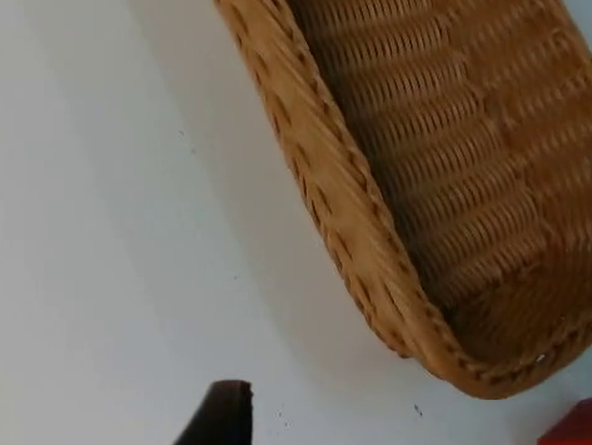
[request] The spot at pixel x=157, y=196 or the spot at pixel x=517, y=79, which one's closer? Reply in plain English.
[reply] It looks like the spot at pixel x=157, y=196 is nearer.
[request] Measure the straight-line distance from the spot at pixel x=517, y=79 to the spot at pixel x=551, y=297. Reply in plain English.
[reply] That's roughly 0.131 meters.
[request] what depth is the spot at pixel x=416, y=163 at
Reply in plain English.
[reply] Somewhere near 0.422 meters.
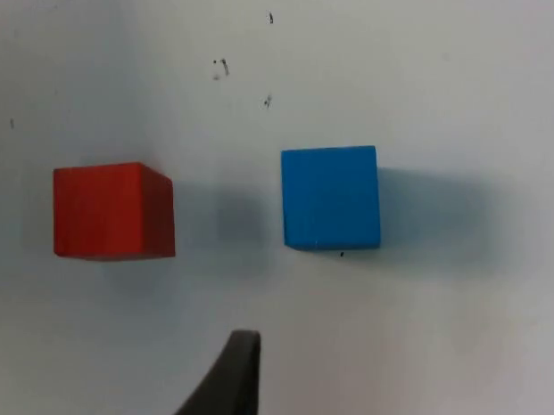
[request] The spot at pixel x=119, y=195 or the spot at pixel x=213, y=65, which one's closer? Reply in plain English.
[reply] It looks like the spot at pixel x=119, y=195 is nearer.
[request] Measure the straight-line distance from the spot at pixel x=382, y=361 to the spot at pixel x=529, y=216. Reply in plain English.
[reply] That's roughly 0.116 meters.
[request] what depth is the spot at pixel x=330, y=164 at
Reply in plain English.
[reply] Somewhere near 0.280 meters.
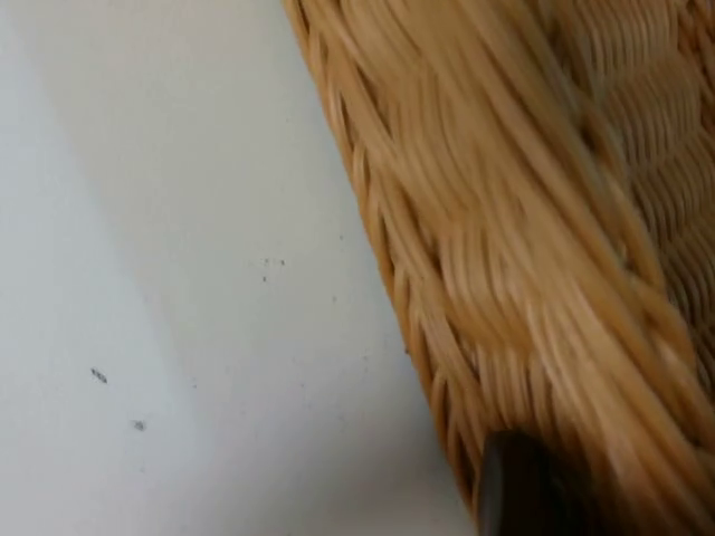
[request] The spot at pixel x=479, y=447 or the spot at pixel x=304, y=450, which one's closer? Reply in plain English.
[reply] It looks like the spot at pixel x=479, y=447 is nearer.
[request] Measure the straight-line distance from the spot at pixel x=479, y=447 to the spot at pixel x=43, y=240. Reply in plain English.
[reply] That's roughly 0.087 meters.
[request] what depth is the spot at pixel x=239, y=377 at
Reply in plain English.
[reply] Somewhere near 0.142 meters.
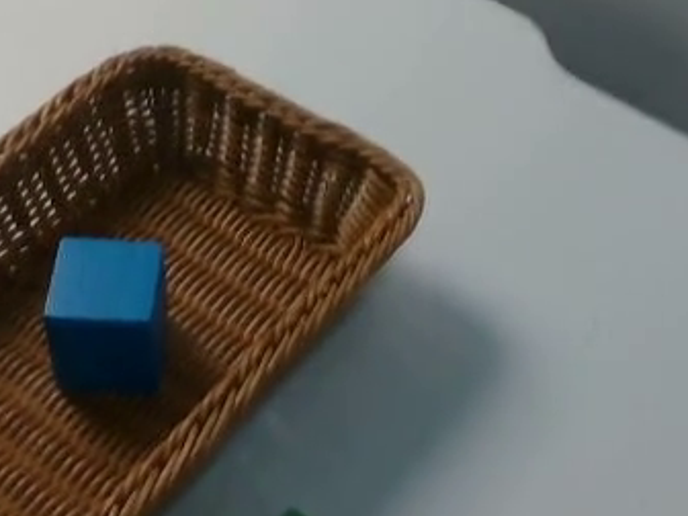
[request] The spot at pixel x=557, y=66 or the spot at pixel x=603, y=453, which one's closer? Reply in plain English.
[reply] It looks like the spot at pixel x=603, y=453 is nearer.
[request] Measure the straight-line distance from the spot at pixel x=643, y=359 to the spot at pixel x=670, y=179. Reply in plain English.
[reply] That's roughly 0.140 meters.
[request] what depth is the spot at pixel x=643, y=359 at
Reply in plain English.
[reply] Somewhere near 0.645 meters.
